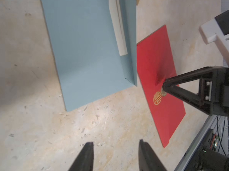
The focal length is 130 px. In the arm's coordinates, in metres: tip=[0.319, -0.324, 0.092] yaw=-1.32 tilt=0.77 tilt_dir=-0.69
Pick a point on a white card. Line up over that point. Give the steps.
White card: at (115, 11)
Where the gripper would land: (75, 116)
Error right in the picture ~ 0.060 m
Error up in the picture ~ 0.128 m
Picture right, in the arm's axes = (cos(yaw), sin(yaw)) = (cos(-1.32), sin(-1.32)) = (0.248, -0.969)
Picture up, in the arm's axes = (-sin(yaw), cos(yaw)) = (0.969, 0.248)
Move = error right * picture right + error up * picture up = 0.060 * (0.248, -0.969) + 0.128 * (0.969, 0.248) = (0.139, -0.026) m
Target = tip + move = (0.319, -0.324) + (0.139, -0.026) = (0.458, -0.350) m
Length of the move = sqrt(0.139**2 + (-0.026)**2) = 0.141 m
Lined up to begin with (within 0.02 m)? 0.141 >= 0.02, so no
